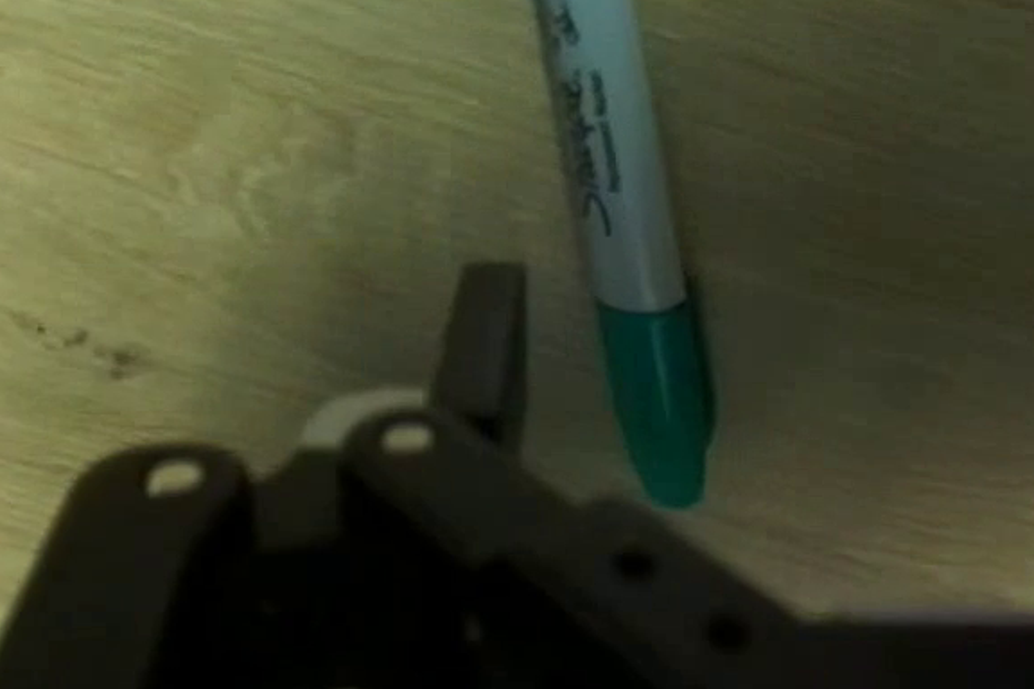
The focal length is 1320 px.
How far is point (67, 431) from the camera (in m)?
0.293
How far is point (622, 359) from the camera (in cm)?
26.7
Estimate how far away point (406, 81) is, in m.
0.257
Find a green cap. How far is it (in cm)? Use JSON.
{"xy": [657, 402], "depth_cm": 27.0}
